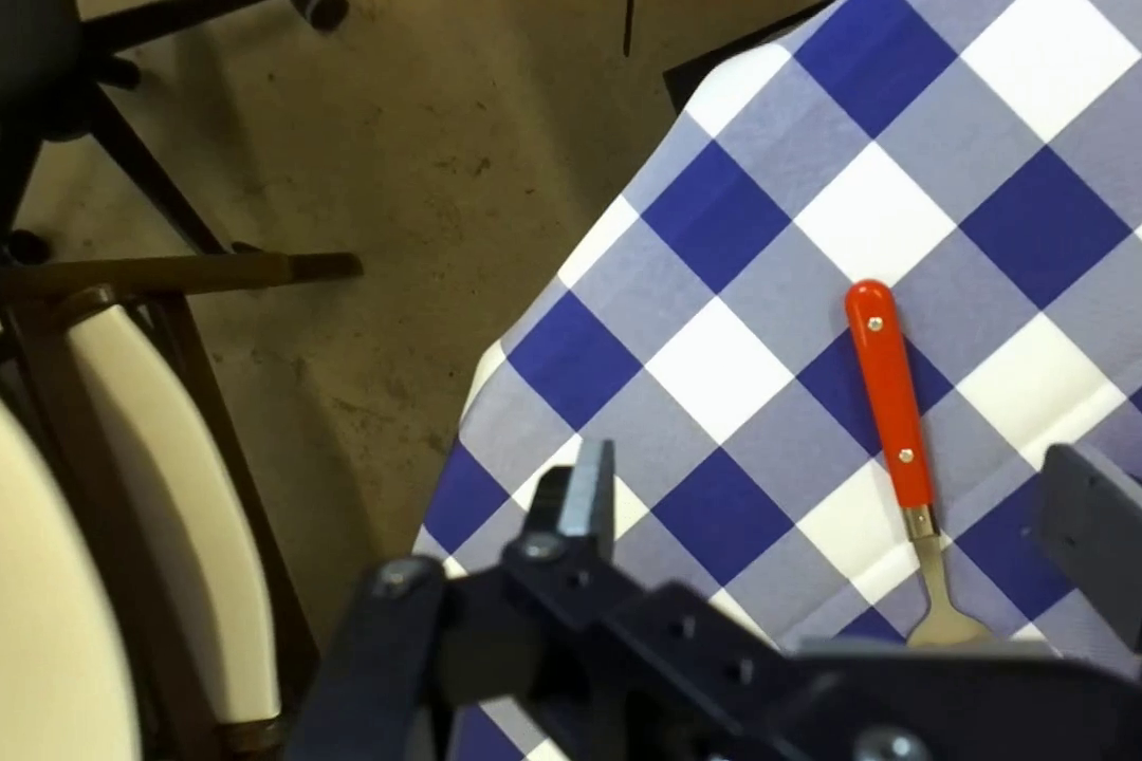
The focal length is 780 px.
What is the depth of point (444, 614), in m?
0.098
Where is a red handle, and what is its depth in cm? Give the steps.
Position in the image: (871, 310)
Opposite edges: (864, 282), (920, 507)
Apparent size = √((920 − 864)² + (507 − 282)²) = 232 px
Real size ≈ 8.6 cm
Depth = focal length × real size / apparent size = 780 × 8.6 / 232 = 28.9 cm
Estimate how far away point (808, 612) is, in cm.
31.1
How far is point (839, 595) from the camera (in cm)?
30.8
